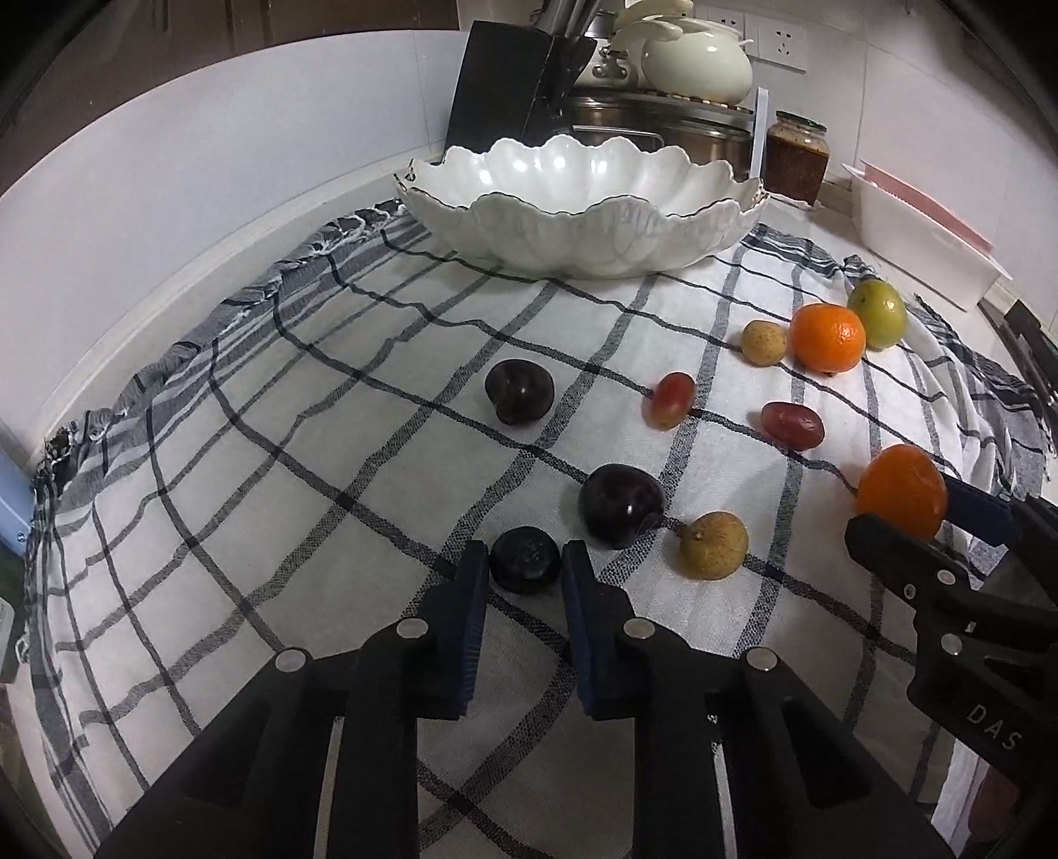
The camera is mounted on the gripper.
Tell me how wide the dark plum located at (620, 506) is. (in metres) 0.027 m
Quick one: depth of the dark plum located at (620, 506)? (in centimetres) 12.2 cm
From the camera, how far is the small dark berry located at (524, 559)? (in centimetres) 12.0 cm
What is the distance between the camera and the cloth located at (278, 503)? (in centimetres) 15.1 cm
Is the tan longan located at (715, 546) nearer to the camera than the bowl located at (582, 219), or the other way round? the tan longan
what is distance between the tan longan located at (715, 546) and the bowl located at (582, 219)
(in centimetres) 15.8 cm
